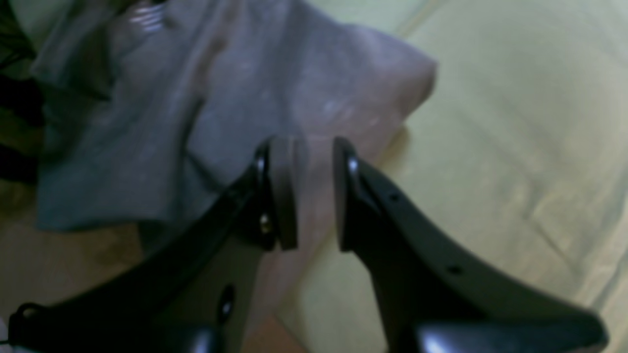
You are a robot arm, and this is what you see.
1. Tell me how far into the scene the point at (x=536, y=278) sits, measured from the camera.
7.4 inches
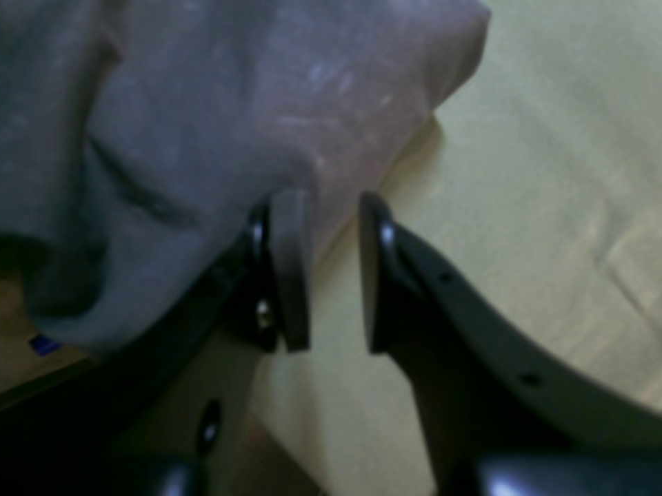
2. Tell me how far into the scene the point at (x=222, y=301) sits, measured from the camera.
3.0 inches
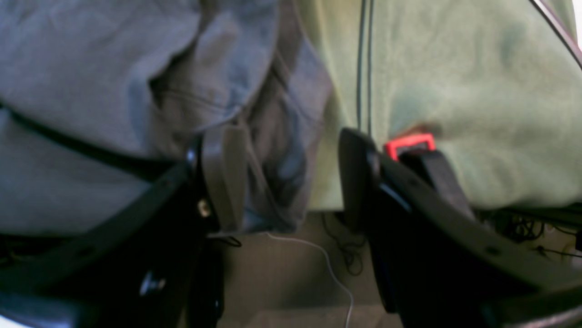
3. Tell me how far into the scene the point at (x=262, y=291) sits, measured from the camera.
36.1 inches
